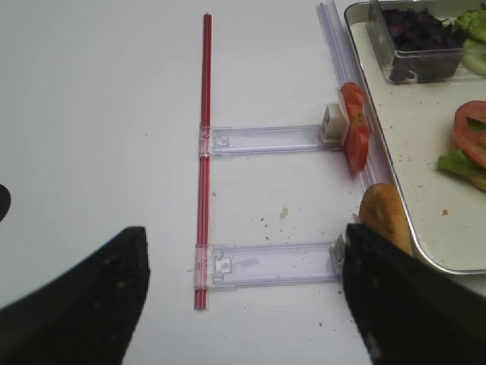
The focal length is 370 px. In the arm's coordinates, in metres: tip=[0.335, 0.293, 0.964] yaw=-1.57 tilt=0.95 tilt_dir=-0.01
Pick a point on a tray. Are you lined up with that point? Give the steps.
Tray: at (444, 205)
Going straight down, the gripper lands at: (241, 345)
Offset right in the picture ≈ 0.193 m
Offset up in the picture ≈ 0.118 m
Picture right, in the arm's axes = (cos(yaw), sin(yaw)) = (cos(-1.57), sin(-1.57)) = (0.001, -1.000)
Picture up, in the arm's axes = (-sin(yaw), cos(yaw)) = (1.000, 0.001)
Move = offset right × picture right + offset up × picture up = 0.193 × (0.001, -1.000) + 0.118 × (1.000, 0.001) = (0.118, -0.193) m
New position = tip + move = (0.335, 0.293) + (0.118, -0.193) = (0.453, 0.100) m
Length of the move = √(0.118² + (-0.193)²) = 0.226 m
Lined up (within 0.02 m)? 0.226 ≥ 0.02, so no
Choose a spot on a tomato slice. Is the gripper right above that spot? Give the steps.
Tomato slice: at (469, 140)
Going straight down, the gripper lands at: (241, 345)
Offset right in the picture ≈ 0.220 m
Offset up in the picture ≈ 0.173 m
Picture right, in the arm's axes = (cos(yaw), sin(yaw)) = (cos(-1.57), sin(-1.57)) = (0.001, -1.000)
Picture up, in the arm's axes = (-sin(yaw), cos(yaw)) = (1.000, 0.001)
Move = offset right × picture right + offset up × picture up = 0.220 × (0.001, -1.000) + 0.173 × (1.000, 0.001) = (0.173, -0.220) m
New position = tip + move = (0.335, 0.293) + (0.173, -0.220) = (0.508, 0.073) m
Length of the move = √(0.173² + (-0.220)²) = 0.280 m
Lined up (within 0.02 m)? 0.280 ≥ 0.02, so no
